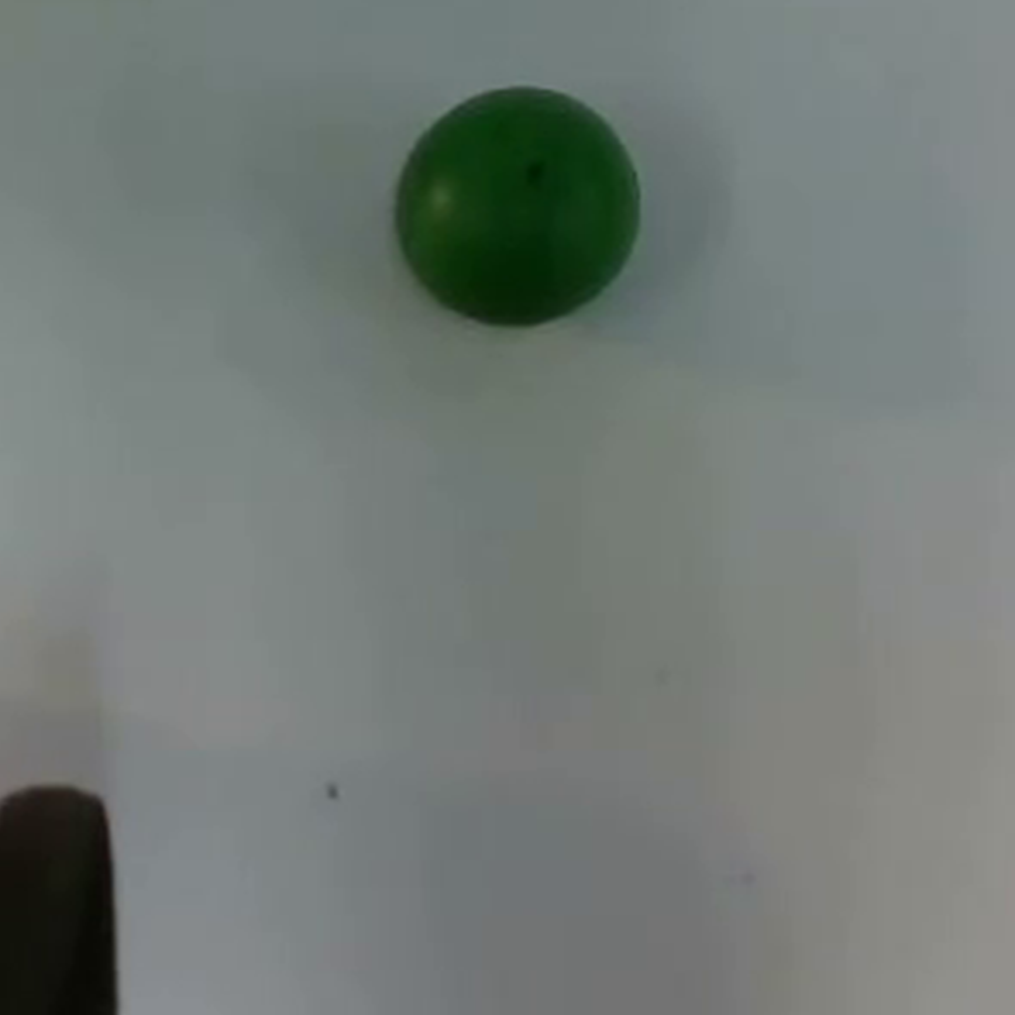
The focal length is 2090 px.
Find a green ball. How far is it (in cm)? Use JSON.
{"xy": [517, 190], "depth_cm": 37.4}
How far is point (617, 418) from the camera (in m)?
0.396
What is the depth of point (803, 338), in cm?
39.9
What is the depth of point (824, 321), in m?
0.400
